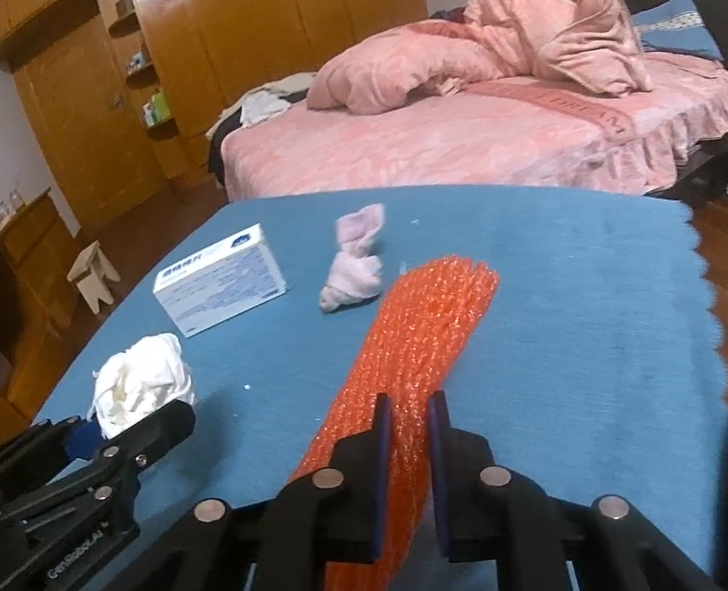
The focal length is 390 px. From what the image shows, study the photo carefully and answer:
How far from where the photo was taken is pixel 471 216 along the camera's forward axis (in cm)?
33.0

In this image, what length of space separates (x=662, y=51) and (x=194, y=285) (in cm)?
189.3

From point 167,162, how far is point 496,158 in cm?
300.3

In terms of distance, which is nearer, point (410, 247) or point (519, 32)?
point (410, 247)

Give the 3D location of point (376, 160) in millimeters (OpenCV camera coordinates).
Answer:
(18, -233, 636)

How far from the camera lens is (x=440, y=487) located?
0.256 ft

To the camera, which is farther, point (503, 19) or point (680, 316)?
point (503, 19)

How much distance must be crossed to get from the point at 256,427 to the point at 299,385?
0.127ft

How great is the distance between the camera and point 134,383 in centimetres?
14.3

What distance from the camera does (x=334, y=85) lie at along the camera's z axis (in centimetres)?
98.3

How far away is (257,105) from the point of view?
140.5cm

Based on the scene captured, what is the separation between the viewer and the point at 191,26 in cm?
211.3

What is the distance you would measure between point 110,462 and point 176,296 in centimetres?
20.4

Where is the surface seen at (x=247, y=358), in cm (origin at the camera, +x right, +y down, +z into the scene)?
(-8.7, 4.6, 27.4)

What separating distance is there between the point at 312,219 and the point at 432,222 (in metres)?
0.141

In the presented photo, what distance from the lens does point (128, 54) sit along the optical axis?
2160mm

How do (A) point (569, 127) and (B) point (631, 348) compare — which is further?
(A) point (569, 127)

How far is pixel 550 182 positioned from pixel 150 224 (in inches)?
107.95

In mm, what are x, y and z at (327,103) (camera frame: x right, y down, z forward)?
(-127, -598, 1100)

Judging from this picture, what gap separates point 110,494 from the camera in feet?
0.294

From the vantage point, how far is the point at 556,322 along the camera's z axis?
21.7 centimetres

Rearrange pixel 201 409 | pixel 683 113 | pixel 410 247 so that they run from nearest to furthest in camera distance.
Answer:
pixel 201 409 < pixel 410 247 < pixel 683 113

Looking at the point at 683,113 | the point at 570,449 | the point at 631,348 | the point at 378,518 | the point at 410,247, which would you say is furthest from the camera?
the point at 683,113
